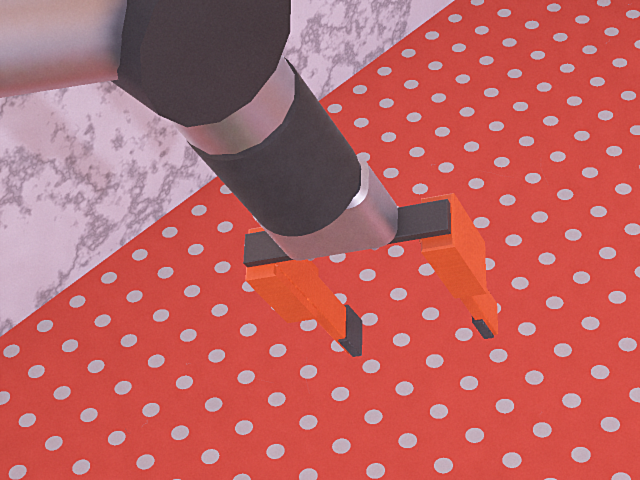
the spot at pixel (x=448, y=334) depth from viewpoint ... 1.096 metres
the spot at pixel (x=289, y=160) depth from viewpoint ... 0.575 metres
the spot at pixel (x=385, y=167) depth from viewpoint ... 1.249 metres
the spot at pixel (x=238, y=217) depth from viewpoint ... 1.226 metres
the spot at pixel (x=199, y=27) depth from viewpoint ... 0.487 metres
